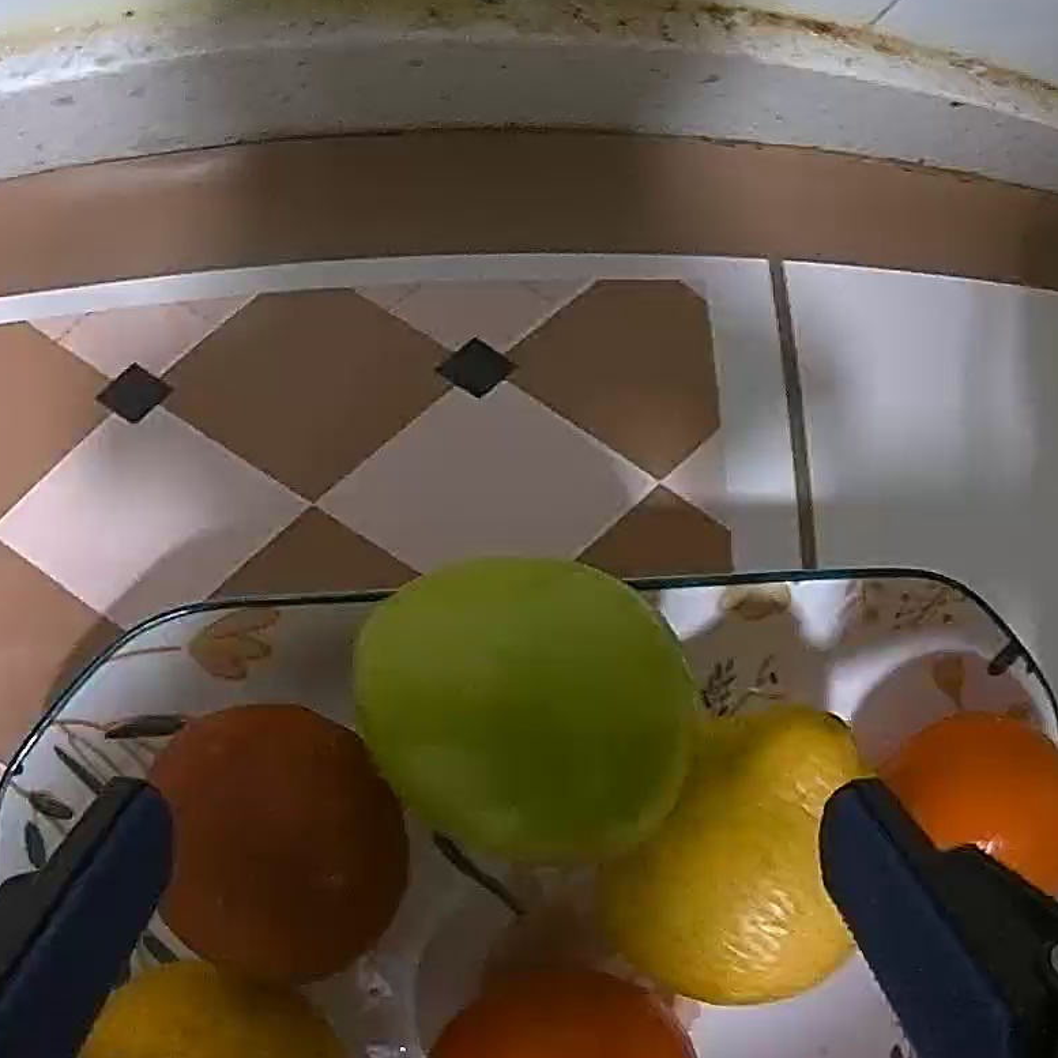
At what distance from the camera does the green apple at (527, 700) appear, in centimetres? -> approximately 13.2 centimetres
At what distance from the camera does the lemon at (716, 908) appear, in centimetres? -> approximately 14.1 centimetres
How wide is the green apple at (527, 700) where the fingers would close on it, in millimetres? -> approximately 59 millimetres
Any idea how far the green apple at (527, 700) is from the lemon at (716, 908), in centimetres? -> approximately 5.7 centimetres
